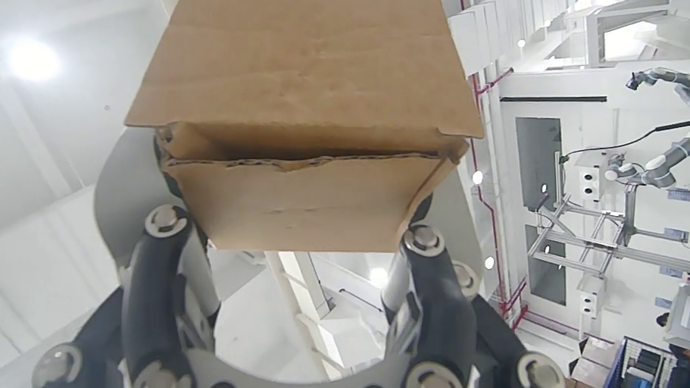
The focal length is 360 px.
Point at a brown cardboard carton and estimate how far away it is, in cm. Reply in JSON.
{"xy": [307, 98], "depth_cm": 8.9}
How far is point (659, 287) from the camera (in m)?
4.12
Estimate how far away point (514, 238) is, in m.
5.38
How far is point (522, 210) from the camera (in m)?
5.37
